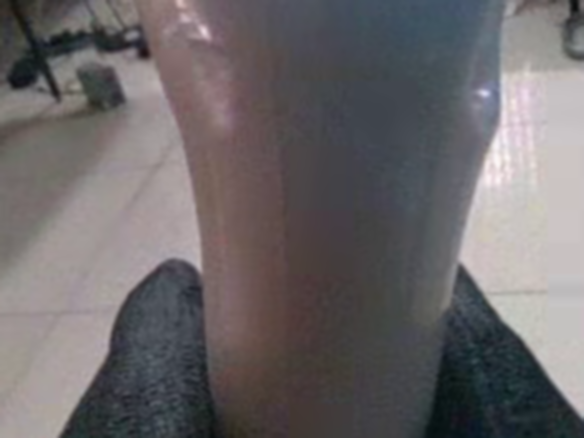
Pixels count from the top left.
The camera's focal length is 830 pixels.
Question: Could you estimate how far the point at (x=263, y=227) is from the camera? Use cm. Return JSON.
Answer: {"estimate_cm": 5.8}

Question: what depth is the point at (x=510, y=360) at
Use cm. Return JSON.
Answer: {"estimate_cm": 7.3}

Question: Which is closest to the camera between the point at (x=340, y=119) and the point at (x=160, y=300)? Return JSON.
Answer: {"estimate": "point at (x=340, y=119)"}

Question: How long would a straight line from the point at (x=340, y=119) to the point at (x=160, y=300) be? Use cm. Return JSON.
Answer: {"estimate_cm": 2.9}

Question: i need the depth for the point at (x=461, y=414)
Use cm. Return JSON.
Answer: {"estimate_cm": 7.1}

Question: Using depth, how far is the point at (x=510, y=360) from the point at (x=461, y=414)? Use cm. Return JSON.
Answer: {"estimate_cm": 0.7}

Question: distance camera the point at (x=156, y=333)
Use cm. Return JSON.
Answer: {"estimate_cm": 7.2}

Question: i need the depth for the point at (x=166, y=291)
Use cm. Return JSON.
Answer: {"estimate_cm": 7.7}

